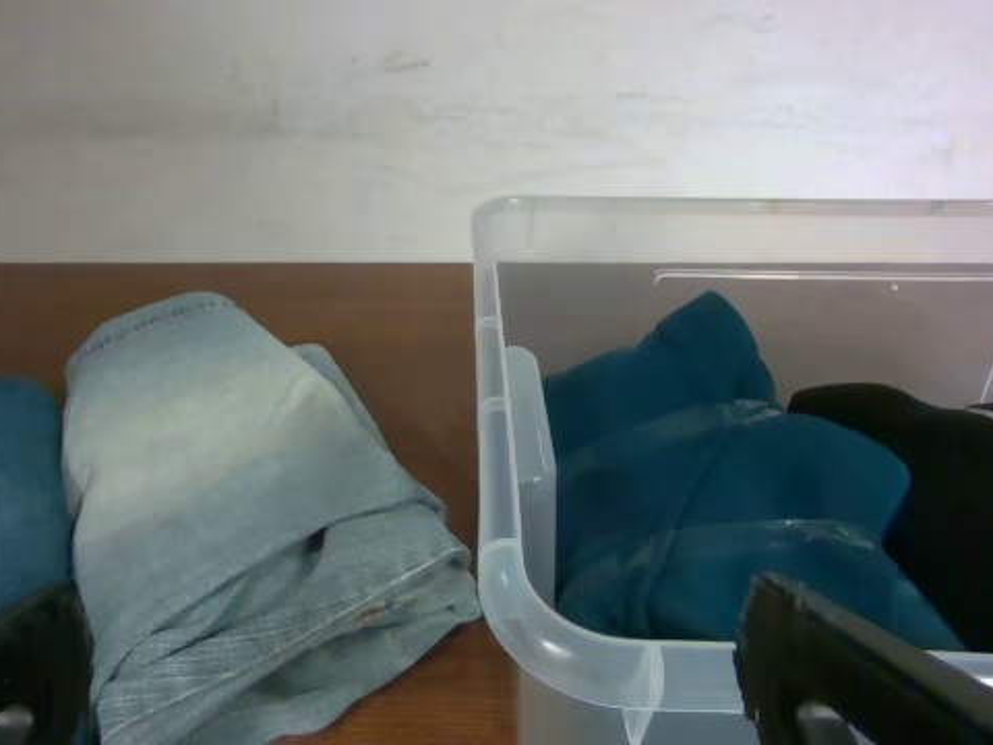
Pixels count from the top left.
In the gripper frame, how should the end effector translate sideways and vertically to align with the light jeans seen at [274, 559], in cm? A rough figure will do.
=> 6 left, 11 down
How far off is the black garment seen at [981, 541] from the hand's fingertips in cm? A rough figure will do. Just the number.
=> 25
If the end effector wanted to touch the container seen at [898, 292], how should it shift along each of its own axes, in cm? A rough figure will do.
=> 26 right, 5 down, 27 forward
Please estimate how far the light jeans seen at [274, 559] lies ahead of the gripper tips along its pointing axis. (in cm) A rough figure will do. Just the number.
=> 13
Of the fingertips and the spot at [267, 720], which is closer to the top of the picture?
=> the fingertips
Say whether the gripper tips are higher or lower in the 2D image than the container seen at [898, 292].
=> lower
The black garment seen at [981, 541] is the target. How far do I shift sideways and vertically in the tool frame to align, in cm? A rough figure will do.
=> 20 right, 9 down
